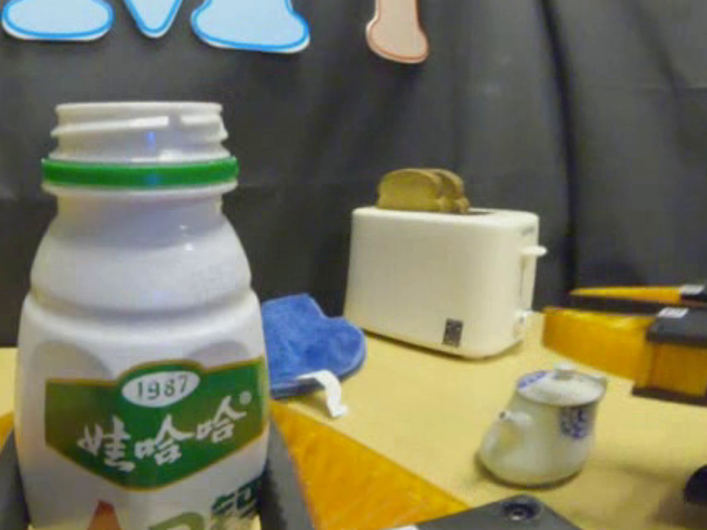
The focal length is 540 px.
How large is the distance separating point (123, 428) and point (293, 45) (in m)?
0.635

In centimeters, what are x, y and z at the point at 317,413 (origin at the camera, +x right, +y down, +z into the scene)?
(-2.2, 14.2, 43.9)

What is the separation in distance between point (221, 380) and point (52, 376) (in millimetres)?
32

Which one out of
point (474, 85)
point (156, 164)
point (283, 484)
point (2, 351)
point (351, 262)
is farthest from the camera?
point (474, 85)

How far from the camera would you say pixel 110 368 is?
8.4 centimetres

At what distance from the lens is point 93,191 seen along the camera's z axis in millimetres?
81

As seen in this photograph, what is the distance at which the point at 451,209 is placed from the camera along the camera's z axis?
63.5 cm

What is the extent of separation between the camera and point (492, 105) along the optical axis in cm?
87.6

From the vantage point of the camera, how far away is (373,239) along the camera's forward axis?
66.6cm

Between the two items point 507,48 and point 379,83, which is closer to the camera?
point 379,83

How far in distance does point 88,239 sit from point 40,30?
51.4 cm

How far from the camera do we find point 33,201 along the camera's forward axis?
0.466 meters

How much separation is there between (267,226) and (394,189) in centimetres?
16.9

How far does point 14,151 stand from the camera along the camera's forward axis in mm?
442

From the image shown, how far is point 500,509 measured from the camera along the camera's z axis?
0.309ft

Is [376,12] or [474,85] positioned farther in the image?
[474,85]

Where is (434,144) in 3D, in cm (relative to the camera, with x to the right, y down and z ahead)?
(13.5, -20.1, 81.1)

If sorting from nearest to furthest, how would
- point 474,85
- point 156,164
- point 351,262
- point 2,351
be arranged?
1. point 156,164
2. point 2,351
3. point 351,262
4. point 474,85

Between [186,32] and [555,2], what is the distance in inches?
28.42

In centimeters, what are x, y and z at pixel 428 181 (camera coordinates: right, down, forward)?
(9.3, -10.8, 63.3)

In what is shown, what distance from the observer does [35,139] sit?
453 millimetres

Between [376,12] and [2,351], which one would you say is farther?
[376,12]

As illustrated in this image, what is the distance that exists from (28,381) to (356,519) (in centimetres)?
7.4
